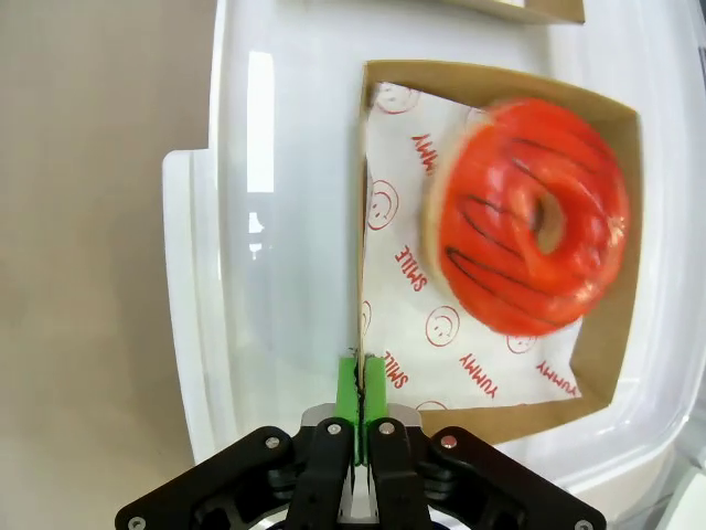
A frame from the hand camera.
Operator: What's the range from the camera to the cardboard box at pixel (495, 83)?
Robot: Approximately 12.9 centimetres
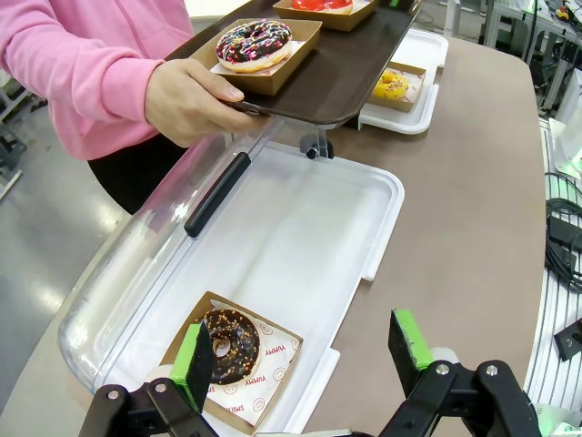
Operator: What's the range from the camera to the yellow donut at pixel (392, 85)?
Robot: Approximately 60.9 centimetres
